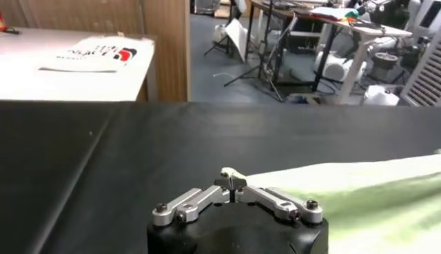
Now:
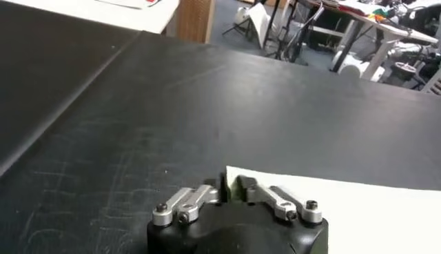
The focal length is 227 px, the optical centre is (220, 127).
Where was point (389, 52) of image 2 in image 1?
[368, 49]
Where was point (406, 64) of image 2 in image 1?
[386, 53]
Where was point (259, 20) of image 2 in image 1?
[237, 35]
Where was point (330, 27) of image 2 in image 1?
[306, 29]
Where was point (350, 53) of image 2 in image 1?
[330, 52]
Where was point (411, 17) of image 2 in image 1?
[381, 9]
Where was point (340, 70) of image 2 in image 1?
[324, 70]
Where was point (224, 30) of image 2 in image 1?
[205, 51]
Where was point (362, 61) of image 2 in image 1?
[344, 60]
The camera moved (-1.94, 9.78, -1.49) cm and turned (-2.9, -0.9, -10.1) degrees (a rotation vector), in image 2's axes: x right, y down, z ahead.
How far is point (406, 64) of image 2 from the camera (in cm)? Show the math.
In image 1: (386, 53)
Lens distortion: small
With the camera's turn undone = (386, 53) rotated by (2.9, 0.9, 10.1) degrees = (406, 71)
Parallax in y = 71 − 64 = 7 px, too small to triangulate
Estimated depth ≈ 281.4 cm
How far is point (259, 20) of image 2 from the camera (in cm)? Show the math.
In image 1: (237, 35)
Lens distortion: small
With the camera's turn undone = (237, 35) rotated by (2.9, 0.9, 10.1) degrees = (258, 26)
Parallax in y = 26 − 20 = 6 px, too small to triangulate
Estimated depth ≈ 300.4 cm
